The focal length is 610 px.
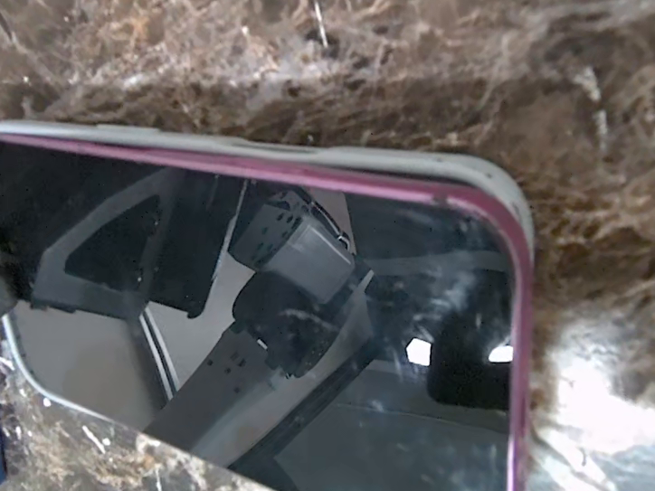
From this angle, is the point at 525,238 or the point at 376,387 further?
the point at 376,387

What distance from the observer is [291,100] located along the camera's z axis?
0.13 meters

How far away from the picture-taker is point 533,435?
0.397 feet

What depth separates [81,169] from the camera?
152 millimetres

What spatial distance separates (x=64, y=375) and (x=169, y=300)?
0.06 meters

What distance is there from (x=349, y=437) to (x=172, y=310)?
2.00 inches

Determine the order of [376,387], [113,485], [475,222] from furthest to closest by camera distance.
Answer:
1. [113,485]
2. [376,387]
3. [475,222]

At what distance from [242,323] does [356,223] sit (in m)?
0.04

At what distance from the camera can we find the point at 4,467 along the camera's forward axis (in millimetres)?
242

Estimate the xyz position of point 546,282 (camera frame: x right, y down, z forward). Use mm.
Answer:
(42, 6, 110)

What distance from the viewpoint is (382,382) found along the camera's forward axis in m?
0.12

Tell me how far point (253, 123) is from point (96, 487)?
0.14m

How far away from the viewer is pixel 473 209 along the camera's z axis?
9.7 cm

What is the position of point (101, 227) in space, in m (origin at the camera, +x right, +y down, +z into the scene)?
(-0.052, -0.005, 0.155)

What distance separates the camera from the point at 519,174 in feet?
0.35

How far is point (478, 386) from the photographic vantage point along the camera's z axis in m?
0.11

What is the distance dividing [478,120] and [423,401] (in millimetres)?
51

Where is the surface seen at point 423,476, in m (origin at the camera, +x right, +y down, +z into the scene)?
(0.020, 0.043, 0.123)

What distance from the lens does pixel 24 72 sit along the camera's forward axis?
17.2 cm

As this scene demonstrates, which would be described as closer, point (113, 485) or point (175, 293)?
point (175, 293)

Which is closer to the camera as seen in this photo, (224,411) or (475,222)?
(475,222)

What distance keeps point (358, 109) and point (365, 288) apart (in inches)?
1.32

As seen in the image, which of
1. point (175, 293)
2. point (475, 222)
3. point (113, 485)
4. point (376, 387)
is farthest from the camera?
point (113, 485)
